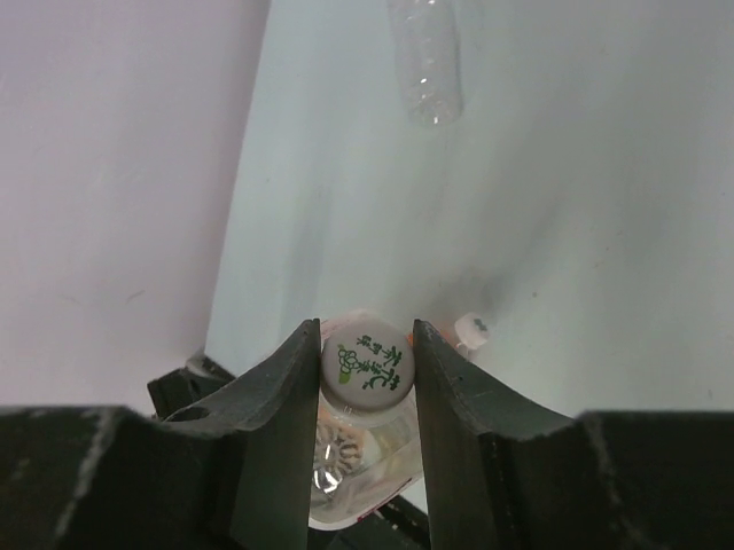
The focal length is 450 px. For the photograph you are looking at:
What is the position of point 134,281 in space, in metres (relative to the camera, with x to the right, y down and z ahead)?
(-0.407, 0.006, 0.764)

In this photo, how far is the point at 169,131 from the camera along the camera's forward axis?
753 mm

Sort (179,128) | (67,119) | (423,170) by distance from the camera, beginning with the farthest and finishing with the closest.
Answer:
1. (179,128)
2. (67,119)
3. (423,170)

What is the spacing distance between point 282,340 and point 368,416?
0.55 meters

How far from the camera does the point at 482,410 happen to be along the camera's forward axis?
7.4cm

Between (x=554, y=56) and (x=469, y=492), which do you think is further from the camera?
(x=554, y=56)

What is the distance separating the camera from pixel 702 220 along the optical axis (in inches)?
12.72

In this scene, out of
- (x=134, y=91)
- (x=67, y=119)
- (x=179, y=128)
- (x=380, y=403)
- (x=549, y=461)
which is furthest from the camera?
(x=179, y=128)

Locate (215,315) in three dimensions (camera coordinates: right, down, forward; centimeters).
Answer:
(-28.3, 6.8, 80.6)

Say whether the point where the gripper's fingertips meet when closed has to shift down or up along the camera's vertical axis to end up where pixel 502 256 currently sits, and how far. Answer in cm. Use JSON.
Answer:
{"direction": "up", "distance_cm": 3.8}

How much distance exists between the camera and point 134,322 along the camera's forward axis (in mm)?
778

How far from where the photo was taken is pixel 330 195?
0.61 m

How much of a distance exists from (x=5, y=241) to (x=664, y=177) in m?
0.80

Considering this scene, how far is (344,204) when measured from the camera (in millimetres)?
592

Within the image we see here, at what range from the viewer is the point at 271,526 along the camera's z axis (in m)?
0.08

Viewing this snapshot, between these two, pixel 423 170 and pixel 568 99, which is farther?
pixel 423 170

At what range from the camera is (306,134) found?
2.178 feet

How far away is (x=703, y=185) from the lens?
32.5 centimetres

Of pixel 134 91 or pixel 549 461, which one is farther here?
pixel 134 91

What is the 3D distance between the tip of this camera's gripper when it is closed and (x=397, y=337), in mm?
19

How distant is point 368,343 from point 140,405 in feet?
2.73

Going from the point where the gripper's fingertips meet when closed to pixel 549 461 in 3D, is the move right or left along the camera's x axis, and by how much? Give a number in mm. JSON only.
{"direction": "right", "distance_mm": 18}

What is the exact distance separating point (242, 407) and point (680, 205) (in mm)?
368

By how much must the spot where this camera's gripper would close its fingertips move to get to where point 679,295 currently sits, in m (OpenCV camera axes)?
(0.229, -0.004, 0.179)

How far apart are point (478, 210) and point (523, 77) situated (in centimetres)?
13.4

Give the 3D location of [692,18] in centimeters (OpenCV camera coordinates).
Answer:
(24.4, -19.8, 33.9)

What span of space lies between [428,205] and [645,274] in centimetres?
22.7
